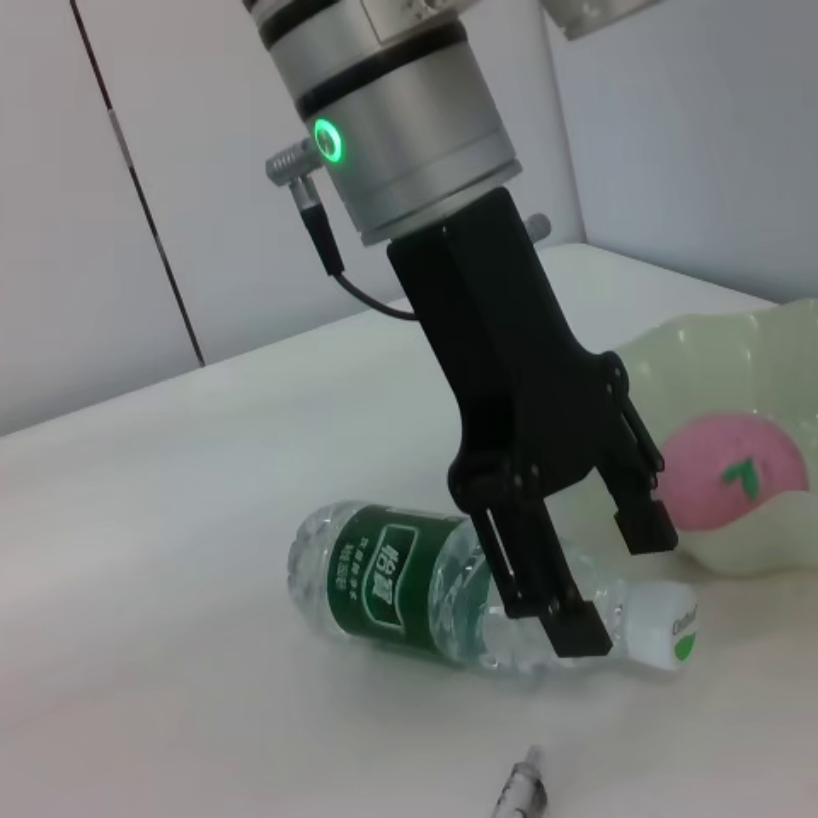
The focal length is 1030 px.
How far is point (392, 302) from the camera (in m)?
0.928
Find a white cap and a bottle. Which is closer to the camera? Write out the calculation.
White cap: at (663, 609), depth ≈ 37.9 cm
Bottle: at (385, 575), depth ≈ 42.5 cm
Comparison: 37.9 < 42.5
Closer: white cap
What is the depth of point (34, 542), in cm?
64.0
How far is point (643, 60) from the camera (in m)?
0.784
